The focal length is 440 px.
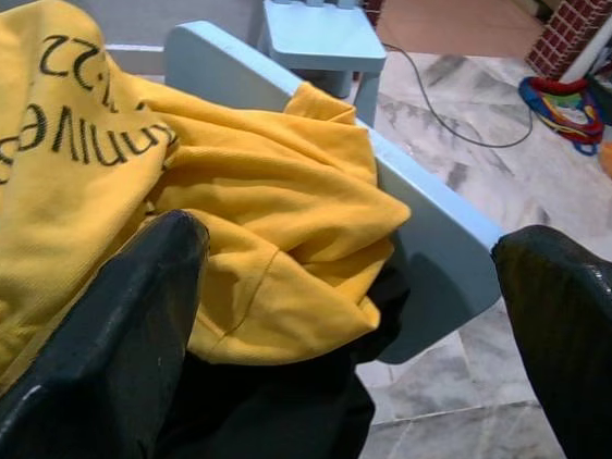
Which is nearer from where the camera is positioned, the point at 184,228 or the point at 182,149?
the point at 184,228

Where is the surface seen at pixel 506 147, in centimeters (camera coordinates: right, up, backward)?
(63.9, 26.1, -139.4)

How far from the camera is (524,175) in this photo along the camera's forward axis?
132.8 centimetres

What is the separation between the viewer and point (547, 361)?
8.1 centimetres

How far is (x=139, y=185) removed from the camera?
20.0cm

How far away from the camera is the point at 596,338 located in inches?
2.67

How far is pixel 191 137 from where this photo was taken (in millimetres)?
252

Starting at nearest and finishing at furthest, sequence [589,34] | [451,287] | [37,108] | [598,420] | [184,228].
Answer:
1. [598,420]
2. [184,228]
3. [37,108]
4. [451,287]
5. [589,34]

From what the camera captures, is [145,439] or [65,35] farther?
[65,35]

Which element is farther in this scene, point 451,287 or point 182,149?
point 451,287

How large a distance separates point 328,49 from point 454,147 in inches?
20.82

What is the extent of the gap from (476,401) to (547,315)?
0.937 m

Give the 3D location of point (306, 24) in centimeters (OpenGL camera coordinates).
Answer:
(0.1, 51.4, -110.1)

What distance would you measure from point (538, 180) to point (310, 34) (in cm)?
81.1

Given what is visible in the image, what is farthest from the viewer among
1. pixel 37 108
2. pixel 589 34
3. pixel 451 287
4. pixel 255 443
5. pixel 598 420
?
pixel 589 34

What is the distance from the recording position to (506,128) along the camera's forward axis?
4.766 ft

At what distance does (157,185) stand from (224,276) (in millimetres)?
61

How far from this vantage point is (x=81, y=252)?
0.168 metres

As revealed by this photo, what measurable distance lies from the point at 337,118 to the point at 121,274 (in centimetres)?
26.7

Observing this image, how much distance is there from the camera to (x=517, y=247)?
0.090 m

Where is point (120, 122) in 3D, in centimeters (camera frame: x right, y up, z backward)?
(-9.2, 5.3, -22.0)

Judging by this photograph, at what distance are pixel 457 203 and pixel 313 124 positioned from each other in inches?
4.70

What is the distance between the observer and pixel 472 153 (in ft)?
4.397
